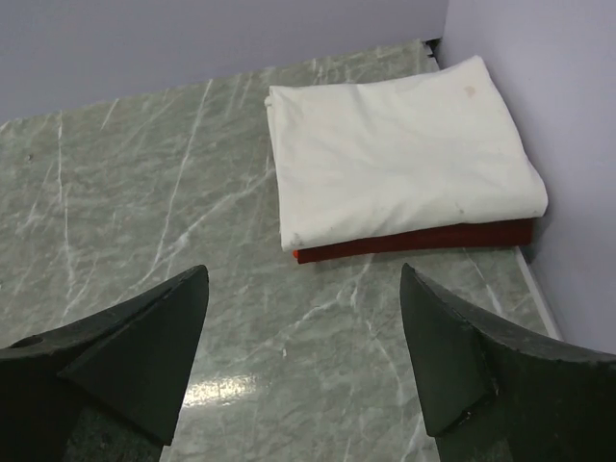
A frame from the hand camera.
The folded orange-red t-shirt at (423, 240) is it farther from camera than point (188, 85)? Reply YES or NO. NO
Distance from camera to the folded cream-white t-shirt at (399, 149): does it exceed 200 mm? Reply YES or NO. YES
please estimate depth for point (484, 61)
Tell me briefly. Depth: 464 mm.
